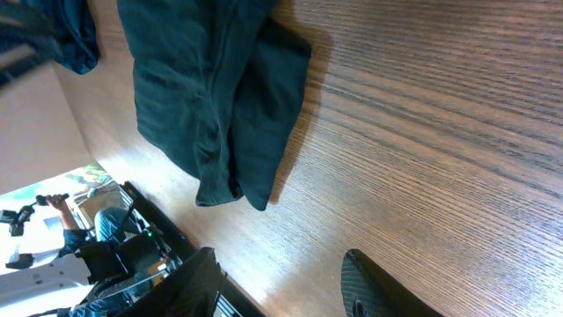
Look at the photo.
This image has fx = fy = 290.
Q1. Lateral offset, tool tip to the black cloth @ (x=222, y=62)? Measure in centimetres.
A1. 3.8 cm to the left

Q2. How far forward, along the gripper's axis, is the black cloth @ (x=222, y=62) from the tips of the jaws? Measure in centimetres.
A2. 12.2 cm

